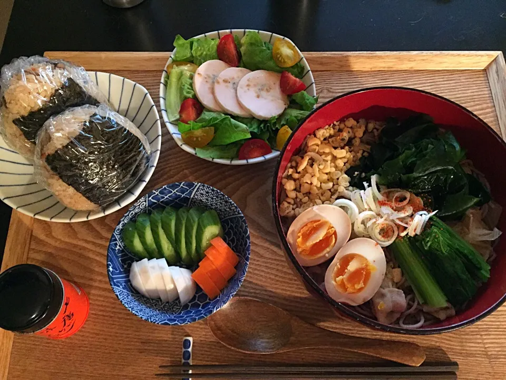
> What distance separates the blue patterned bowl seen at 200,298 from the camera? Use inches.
approximately 16.3 inches
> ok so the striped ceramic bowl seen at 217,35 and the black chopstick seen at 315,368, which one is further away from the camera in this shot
the striped ceramic bowl
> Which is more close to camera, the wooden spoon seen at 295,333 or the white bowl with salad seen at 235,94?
the wooden spoon
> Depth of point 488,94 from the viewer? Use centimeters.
approximately 50.2 centimeters
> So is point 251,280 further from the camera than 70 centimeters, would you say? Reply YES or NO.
NO
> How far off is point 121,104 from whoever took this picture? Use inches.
approximately 18.8 inches
